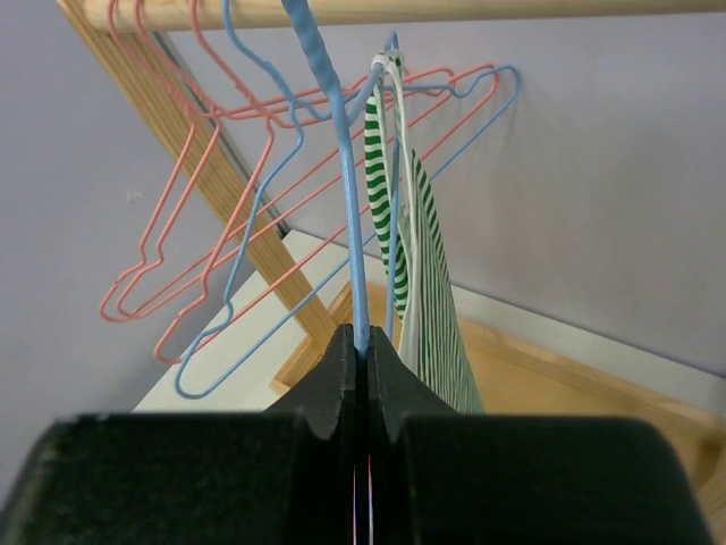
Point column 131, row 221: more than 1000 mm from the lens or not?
No
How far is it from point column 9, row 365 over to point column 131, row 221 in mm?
About 283 mm, straight-line.
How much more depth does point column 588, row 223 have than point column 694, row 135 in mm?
That's about 135 mm.
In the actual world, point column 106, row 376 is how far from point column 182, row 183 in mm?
379 mm
